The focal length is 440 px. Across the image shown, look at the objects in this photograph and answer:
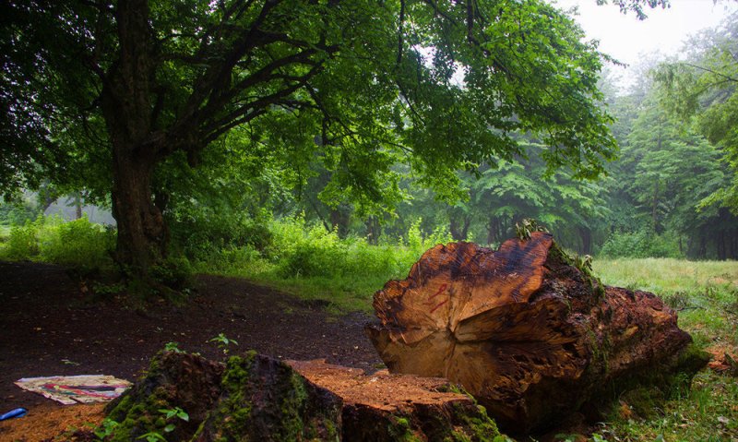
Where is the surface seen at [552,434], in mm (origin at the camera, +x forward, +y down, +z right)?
(3205, 1546, 1329)

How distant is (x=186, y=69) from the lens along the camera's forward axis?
9242 mm

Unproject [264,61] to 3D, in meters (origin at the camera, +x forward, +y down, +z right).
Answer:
(9.39, -3.39, -2.23)

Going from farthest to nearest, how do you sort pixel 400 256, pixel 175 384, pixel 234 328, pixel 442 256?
pixel 400 256 → pixel 234 328 → pixel 442 256 → pixel 175 384

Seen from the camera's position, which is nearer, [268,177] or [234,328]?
[234,328]

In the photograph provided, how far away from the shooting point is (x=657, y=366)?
13.6ft

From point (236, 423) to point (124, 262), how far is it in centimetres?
626

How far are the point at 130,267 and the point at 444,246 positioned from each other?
5393mm

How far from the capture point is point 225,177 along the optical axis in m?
11.2

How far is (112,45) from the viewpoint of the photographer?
8117mm

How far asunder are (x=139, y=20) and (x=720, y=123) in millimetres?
16617

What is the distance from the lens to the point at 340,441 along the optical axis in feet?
6.11

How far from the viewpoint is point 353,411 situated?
2.09 metres

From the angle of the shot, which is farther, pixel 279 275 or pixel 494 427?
pixel 279 275

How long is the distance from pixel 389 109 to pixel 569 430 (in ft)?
23.5

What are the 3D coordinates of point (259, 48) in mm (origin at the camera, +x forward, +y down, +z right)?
(8883, -3469, -2198)

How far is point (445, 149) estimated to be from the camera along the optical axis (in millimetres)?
7625

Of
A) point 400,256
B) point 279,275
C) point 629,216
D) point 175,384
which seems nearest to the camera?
point 175,384

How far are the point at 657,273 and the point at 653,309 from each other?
1258 cm

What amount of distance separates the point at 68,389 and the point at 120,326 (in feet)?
8.99

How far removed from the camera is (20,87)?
7621 mm

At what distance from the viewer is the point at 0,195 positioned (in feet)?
30.3
